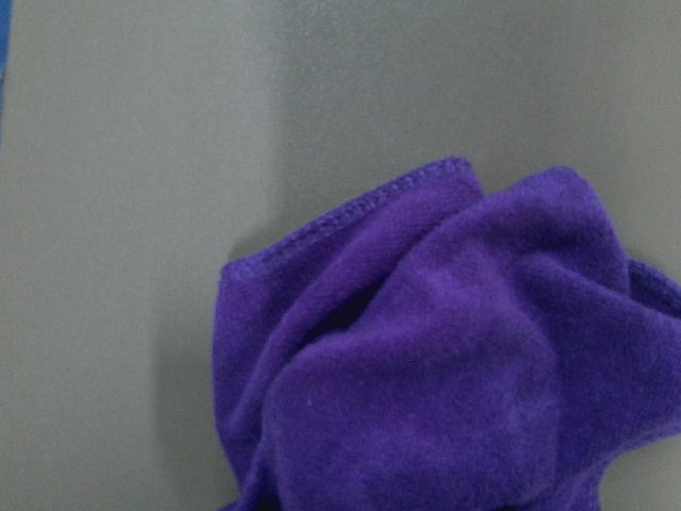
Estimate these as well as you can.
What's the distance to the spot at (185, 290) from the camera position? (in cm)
15.0 cm
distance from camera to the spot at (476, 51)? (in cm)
15.2 cm
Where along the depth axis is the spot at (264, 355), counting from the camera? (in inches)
5.6 in
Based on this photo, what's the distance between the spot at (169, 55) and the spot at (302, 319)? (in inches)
3.5 in
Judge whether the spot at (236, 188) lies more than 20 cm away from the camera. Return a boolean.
false
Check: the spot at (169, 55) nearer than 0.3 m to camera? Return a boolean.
true
